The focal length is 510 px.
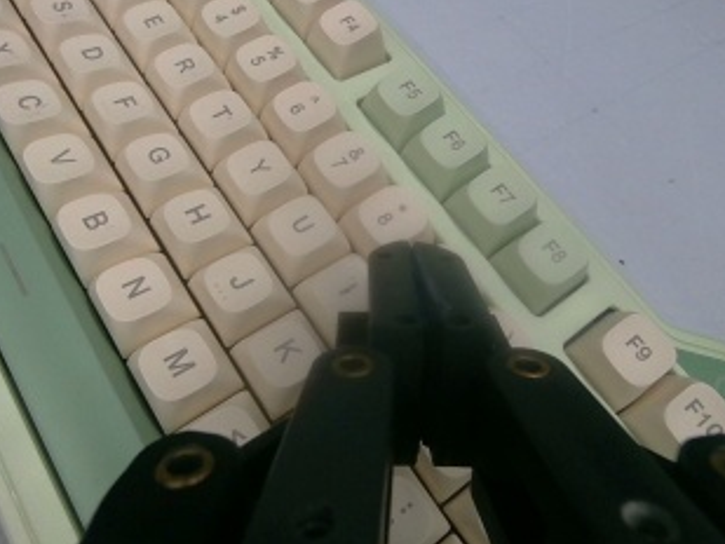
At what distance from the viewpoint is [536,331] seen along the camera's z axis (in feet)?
0.40

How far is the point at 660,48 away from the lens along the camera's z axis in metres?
0.24

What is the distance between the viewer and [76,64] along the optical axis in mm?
129

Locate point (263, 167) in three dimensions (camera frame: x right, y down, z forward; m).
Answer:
(-0.024, -0.025, 0.123)

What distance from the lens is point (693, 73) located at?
0.764ft

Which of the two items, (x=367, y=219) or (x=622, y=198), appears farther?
(x=622, y=198)

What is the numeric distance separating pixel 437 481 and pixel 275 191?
73 millimetres

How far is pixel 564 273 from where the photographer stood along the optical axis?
4.67 inches

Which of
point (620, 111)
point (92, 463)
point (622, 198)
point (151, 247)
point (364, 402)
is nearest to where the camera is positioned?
point (364, 402)

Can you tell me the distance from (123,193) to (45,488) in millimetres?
63

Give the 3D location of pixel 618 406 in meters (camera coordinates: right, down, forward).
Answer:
(0.057, 0.030, 0.112)

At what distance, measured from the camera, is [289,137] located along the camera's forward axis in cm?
12.8

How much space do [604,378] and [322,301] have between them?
0.07 m

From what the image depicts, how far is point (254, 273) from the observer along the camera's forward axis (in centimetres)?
11.2

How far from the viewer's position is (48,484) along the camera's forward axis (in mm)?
94

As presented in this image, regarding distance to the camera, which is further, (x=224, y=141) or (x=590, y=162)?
(x=590, y=162)

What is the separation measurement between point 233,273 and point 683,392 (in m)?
0.10

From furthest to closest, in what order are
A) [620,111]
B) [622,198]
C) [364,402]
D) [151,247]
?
1. [620,111]
2. [622,198]
3. [151,247]
4. [364,402]

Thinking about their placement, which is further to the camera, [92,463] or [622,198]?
[622,198]

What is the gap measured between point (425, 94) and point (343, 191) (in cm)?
3.7

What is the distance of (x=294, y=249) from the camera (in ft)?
0.38

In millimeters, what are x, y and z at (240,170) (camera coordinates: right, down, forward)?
(-29, -24, 123)
